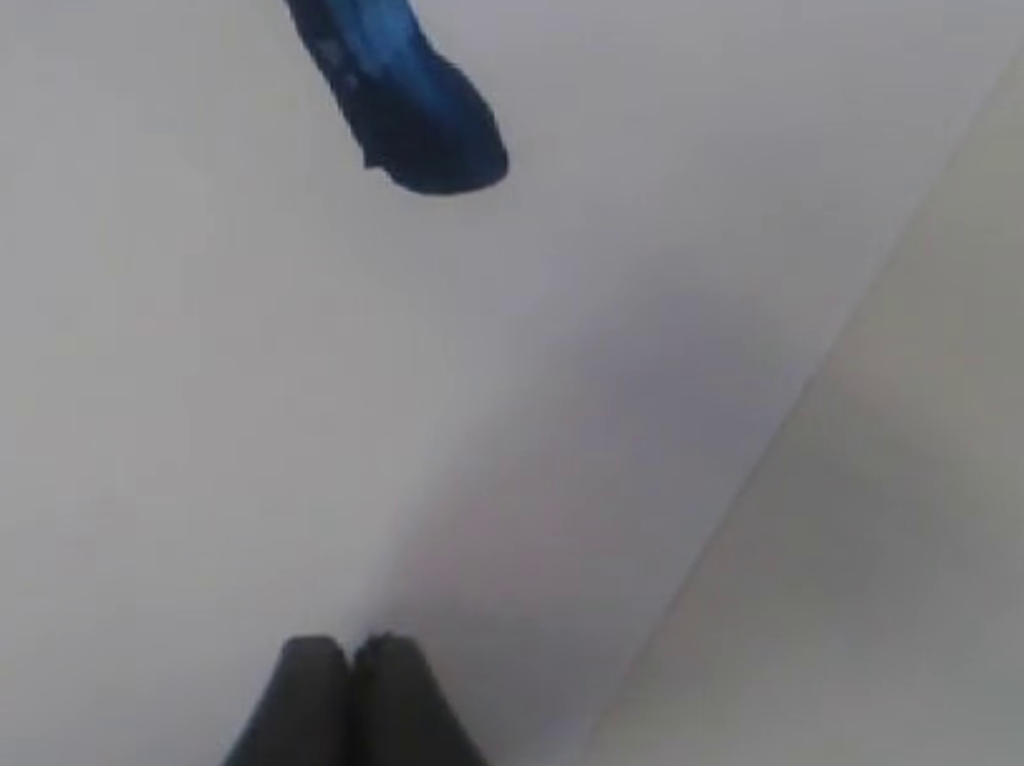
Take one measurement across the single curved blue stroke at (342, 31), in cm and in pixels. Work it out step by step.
Physical span ≈ 1.3 cm
Opposite edges: (306, 50), (406, 1)
Apparent span = √((406 − 306)² + (50 − 1)²) = 111 px
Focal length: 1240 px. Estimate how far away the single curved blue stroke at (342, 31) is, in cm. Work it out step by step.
Depth = focal length × physical span ÷ apparent span = 1240 × 1.3 ÷ 111 = 14.5 cm
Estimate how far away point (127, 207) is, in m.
0.146
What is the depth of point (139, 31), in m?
0.152
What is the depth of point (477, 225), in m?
0.143
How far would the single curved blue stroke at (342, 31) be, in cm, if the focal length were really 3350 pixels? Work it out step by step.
Depth = focal length × physical span ÷ apparent span = 3350 × 1.3 ÷ 111 = 39.2 cm
